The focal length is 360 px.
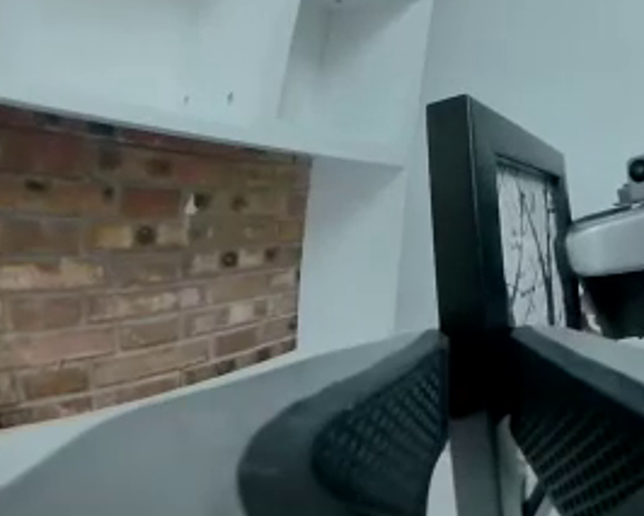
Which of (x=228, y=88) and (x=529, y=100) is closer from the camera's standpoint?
(x=228, y=88)

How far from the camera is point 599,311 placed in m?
0.188

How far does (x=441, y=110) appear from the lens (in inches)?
3.81

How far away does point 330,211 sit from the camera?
2.523ft

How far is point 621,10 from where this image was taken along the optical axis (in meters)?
0.524

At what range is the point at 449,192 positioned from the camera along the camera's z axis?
9.8 centimetres

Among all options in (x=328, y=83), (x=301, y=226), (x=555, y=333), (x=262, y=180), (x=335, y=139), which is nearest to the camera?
(x=555, y=333)

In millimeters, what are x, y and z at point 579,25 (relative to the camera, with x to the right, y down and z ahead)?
(601, -560, 611)

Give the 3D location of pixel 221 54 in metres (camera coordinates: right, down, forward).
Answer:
(-0.150, -0.256, 0.461)

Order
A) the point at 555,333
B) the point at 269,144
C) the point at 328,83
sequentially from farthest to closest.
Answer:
the point at 328,83 → the point at 269,144 → the point at 555,333

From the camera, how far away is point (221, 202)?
2.530 ft

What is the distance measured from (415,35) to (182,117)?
1.444 feet

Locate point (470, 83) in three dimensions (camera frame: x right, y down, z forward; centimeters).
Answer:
(38.8, -47.6, 86.8)

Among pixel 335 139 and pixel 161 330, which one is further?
pixel 161 330

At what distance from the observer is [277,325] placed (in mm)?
957

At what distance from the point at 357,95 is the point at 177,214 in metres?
0.401

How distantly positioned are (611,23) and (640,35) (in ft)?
0.270

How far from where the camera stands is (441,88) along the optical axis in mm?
940

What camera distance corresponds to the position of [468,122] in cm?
9.2

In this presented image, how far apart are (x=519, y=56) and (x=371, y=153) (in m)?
0.580

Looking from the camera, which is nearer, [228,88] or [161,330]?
[228,88]

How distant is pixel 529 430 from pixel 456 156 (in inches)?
3.31

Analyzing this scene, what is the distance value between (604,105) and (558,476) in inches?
34.56
